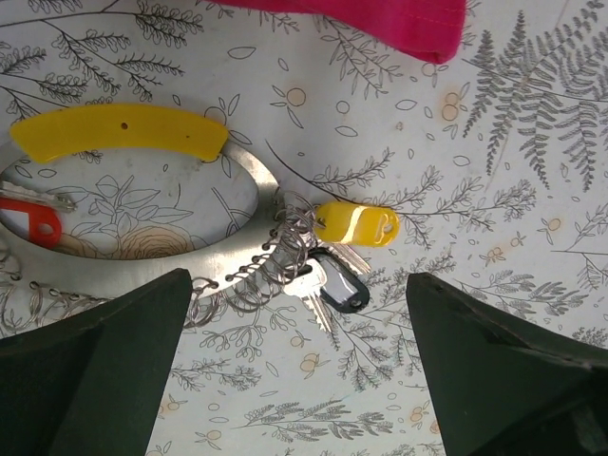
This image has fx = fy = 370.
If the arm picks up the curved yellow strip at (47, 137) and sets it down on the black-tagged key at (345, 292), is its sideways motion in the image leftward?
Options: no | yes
no
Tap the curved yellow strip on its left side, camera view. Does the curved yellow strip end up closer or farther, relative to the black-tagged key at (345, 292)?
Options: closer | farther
closer
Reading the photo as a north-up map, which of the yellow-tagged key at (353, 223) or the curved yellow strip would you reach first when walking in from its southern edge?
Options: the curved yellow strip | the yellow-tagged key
the yellow-tagged key
